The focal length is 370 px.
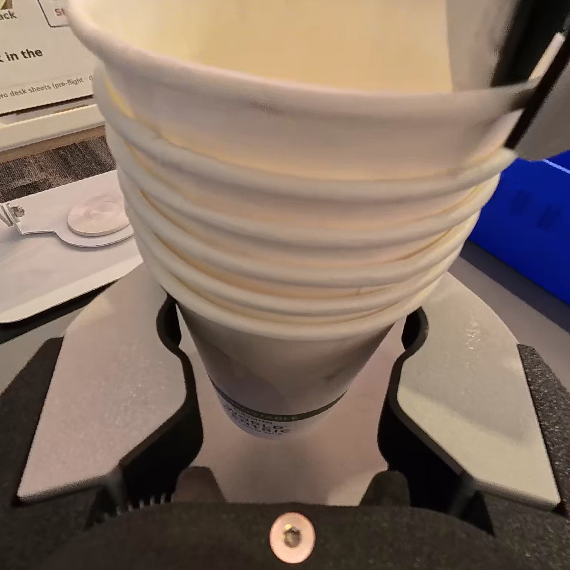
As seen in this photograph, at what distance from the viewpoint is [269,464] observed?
22.0cm

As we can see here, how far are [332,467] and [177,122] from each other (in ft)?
0.708

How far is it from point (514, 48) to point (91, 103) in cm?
24.2

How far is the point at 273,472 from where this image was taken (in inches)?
8.55

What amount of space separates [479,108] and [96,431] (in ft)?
0.260

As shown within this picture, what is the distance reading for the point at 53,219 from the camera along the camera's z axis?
1.177 ft

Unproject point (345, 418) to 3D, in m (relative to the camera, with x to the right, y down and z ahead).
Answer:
(0.039, 0.085, 0.237)

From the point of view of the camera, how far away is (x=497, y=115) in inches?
1.93

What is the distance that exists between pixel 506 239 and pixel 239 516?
0.335 meters

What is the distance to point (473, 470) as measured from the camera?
0.061 meters

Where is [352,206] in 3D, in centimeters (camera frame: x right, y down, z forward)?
(1.0, -1.2, 5.5)

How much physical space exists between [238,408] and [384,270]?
8.5cm

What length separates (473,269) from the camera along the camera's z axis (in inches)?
12.80

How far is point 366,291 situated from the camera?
73mm

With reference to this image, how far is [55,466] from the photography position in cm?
6.3

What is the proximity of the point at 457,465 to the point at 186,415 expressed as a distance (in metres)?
0.049

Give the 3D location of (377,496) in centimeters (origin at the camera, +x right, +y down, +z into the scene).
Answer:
(1.4, 3.3, 5.8)

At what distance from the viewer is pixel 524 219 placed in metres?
0.288
